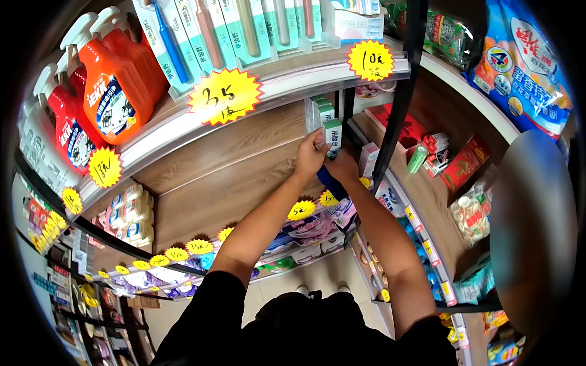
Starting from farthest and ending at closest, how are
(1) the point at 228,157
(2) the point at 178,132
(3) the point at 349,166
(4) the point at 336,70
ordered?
(1) the point at 228,157, (3) the point at 349,166, (4) the point at 336,70, (2) the point at 178,132

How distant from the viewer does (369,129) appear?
2.367 ft

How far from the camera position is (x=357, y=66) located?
0.244m

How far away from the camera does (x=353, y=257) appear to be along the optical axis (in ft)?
4.635

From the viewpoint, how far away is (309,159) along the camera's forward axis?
468 millimetres

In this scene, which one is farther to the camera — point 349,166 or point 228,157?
point 228,157

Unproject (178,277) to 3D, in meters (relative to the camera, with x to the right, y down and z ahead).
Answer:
(-0.628, 0.513, 0.734)

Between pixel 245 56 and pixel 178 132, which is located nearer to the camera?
pixel 178 132

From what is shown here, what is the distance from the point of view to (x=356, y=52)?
0.231 metres

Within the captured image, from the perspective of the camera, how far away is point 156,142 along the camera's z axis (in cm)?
20.9

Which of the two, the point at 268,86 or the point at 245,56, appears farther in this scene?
the point at 245,56

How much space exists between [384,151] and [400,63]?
28.8 centimetres

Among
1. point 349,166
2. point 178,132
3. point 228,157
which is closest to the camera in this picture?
point 178,132

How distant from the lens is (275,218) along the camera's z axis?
398 mm

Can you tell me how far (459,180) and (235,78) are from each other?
0.741m

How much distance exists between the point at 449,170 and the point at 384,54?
21.04 inches

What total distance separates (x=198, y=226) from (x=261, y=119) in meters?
0.447

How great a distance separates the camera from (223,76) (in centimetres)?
20.2

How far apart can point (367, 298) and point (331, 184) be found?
125.3 cm

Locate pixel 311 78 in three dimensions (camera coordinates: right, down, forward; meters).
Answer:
(0.019, -0.146, 0.240)

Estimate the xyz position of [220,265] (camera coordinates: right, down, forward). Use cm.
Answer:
(-14.2, 15.7, 29.8)

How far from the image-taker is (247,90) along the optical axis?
0.223 metres

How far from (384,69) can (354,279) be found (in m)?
1.529
